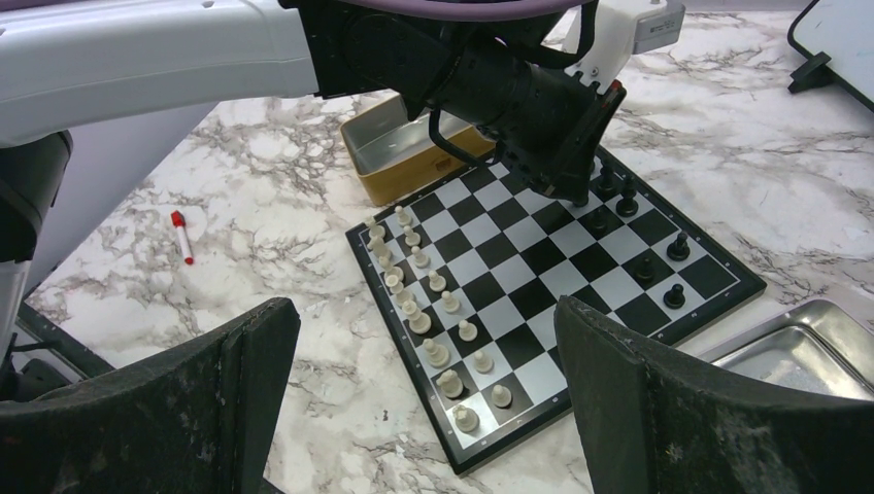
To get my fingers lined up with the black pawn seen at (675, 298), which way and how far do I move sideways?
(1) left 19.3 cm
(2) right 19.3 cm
2
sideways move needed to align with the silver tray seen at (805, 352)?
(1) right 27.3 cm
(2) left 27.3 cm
1
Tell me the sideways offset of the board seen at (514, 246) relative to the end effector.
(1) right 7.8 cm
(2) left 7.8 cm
1
